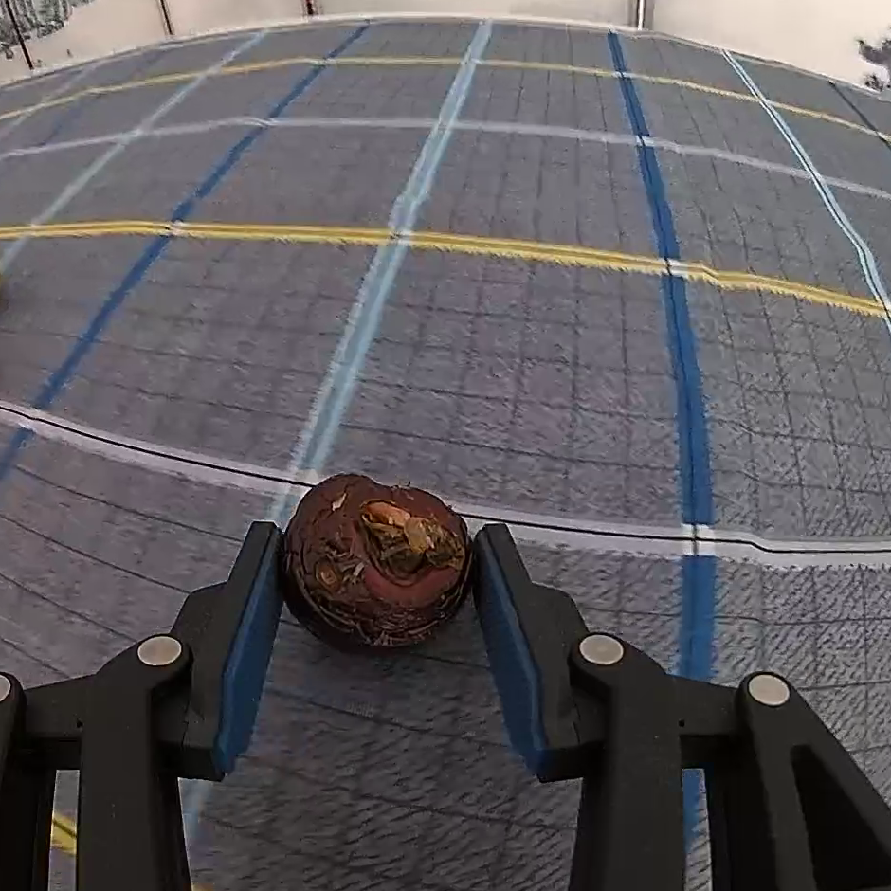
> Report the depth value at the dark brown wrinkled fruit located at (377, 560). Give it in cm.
Close to 10.6 centimeters.
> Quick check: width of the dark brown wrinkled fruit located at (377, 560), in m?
My estimate is 0.037 meters.
